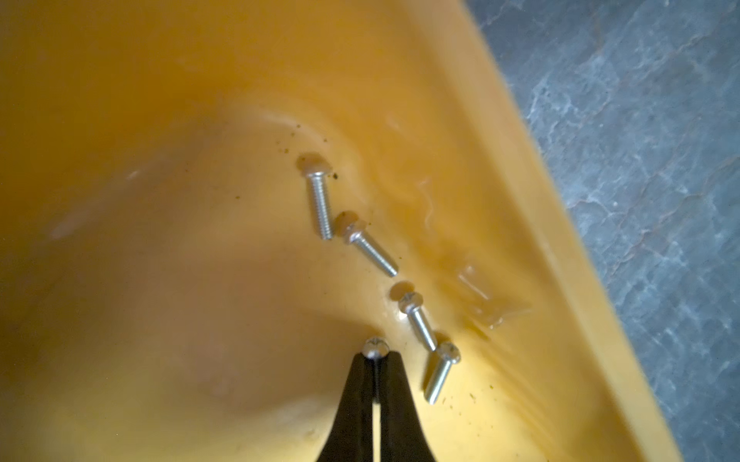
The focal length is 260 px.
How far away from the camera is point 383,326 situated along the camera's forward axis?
9.9 cm

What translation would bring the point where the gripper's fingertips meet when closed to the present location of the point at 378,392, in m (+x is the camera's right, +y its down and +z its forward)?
(0.002, 0.004, -0.006)

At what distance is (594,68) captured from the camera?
102mm

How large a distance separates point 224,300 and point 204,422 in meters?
0.045

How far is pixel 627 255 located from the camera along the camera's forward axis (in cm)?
11.5

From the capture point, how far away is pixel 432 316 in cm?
10.2

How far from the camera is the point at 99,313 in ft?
0.277

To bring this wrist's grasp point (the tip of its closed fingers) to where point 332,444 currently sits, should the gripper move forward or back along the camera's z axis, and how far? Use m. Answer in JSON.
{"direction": "back", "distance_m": 0.037}

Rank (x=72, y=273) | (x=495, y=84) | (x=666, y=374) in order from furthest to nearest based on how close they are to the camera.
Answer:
(x=666, y=374) → (x=495, y=84) → (x=72, y=273)

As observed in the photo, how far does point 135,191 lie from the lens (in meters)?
0.081

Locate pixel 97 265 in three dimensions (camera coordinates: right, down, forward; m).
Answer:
(-0.088, 0.012, 0.082)

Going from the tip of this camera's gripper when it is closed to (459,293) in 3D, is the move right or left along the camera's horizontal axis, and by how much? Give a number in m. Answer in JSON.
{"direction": "right", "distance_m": 0.035}

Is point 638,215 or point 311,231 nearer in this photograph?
point 311,231

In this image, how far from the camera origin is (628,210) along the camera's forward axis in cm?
11.3

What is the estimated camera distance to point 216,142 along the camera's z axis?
3.25 inches

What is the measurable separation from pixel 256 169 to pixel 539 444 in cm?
16.3

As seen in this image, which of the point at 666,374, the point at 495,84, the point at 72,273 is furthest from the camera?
the point at 666,374

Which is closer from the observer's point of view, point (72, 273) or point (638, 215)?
point (72, 273)

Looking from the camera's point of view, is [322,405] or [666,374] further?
[666,374]

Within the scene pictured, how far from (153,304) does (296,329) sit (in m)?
0.048

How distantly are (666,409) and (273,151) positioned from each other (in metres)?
0.216

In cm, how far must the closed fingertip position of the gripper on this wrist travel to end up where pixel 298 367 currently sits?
2.8

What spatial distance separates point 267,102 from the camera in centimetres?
8.4

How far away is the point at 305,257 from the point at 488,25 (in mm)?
103

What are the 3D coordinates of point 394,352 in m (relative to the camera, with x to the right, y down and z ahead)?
(0.008, 0.042, 0.091)

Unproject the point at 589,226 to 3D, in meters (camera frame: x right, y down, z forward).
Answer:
(0.094, 0.000, 0.111)

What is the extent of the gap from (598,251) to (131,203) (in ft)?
0.586
